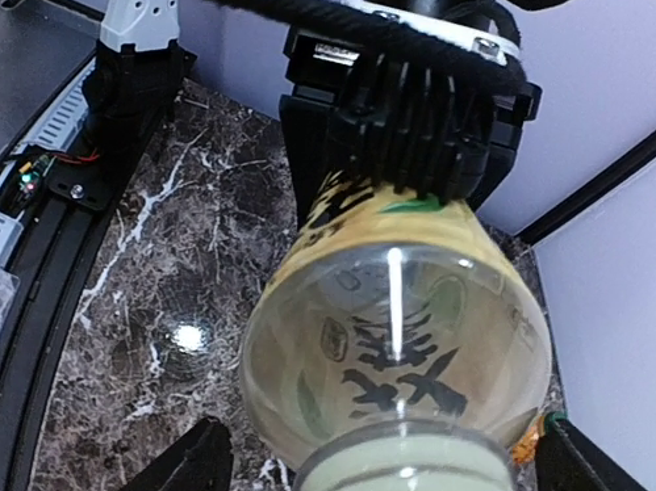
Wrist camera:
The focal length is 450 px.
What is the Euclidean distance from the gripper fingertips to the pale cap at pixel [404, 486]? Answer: My estimate: 50 mm.
